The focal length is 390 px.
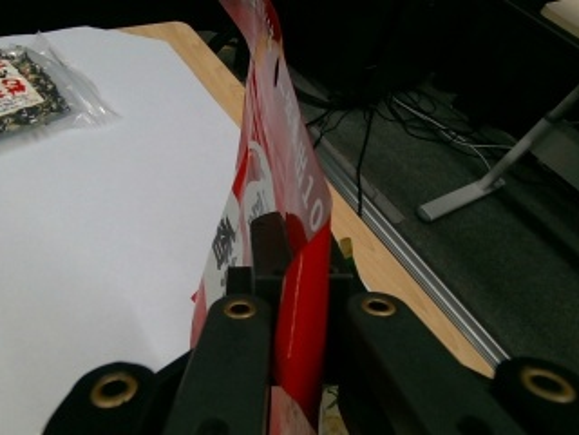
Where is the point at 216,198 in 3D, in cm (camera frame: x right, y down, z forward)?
(-8.7, -2.3, 46.2)

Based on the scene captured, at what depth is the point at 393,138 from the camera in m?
1.774

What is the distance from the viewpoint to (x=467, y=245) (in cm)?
150.7

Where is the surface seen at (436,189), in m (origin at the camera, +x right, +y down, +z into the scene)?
(0.591, -0.113, 1.650)

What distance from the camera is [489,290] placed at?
4.624ft

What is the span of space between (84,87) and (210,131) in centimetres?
17.4

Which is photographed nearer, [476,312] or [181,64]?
[181,64]

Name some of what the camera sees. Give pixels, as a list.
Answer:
- red packet [290, 225]

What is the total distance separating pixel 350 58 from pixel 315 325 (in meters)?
1.705

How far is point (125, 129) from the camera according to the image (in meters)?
0.487

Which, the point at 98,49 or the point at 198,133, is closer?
the point at 198,133

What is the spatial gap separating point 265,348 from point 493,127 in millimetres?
2217

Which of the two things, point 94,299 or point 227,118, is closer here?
point 94,299

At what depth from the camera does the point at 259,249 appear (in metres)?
0.090

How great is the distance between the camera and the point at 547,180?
74.25 inches

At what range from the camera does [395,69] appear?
68.94 inches

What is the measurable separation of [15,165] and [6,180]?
0.022 meters

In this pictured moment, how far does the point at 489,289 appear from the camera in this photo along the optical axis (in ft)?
4.635
